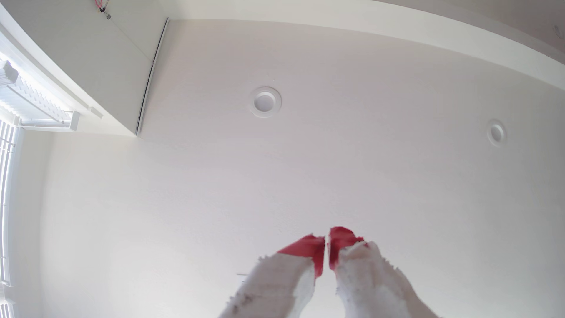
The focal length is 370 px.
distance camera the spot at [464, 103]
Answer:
~89.1 centimetres
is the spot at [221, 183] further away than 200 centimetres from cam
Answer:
no
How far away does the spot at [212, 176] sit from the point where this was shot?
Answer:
~85.7 centimetres
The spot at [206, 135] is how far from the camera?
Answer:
~87.3 centimetres
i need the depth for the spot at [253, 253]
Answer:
~82.7 centimetres
